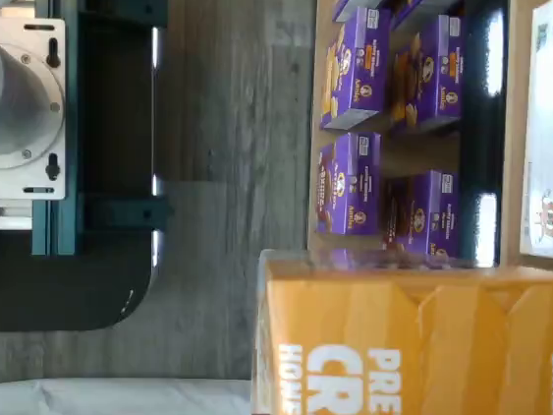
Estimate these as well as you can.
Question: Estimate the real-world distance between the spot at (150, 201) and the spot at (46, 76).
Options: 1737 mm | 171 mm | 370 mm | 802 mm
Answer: 171 mm

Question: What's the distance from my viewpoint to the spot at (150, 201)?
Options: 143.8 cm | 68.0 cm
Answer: 68.0 cm

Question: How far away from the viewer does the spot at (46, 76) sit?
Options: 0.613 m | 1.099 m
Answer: 0.613 m

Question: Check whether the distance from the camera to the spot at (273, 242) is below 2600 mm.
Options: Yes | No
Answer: Yes

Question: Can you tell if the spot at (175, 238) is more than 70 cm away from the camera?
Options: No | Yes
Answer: Yes

